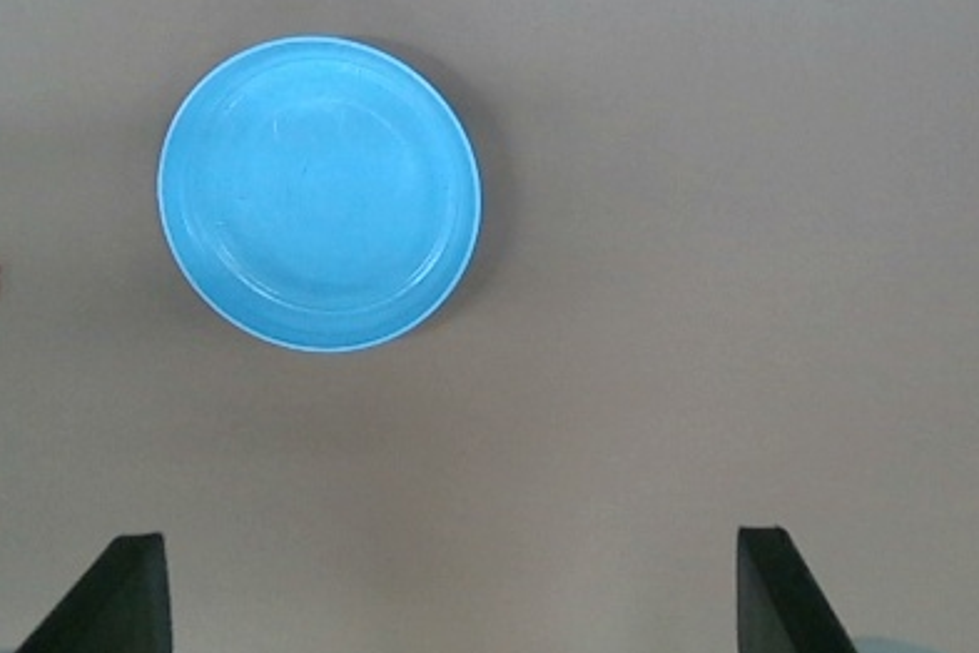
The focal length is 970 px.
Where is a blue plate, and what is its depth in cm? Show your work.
Position in the image: (320, 193)
Opposite edges: (158, 195), (482, 195)
Size in pixels = 482 - 158 = 324 px
Physical size ≈ 19.9 cm
Distance = focal length × physical size / size in pixels = 970 × 19.9 / 324 = 59.6 cm
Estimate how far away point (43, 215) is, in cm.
62.3
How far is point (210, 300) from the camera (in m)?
0.604
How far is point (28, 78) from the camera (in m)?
0.603
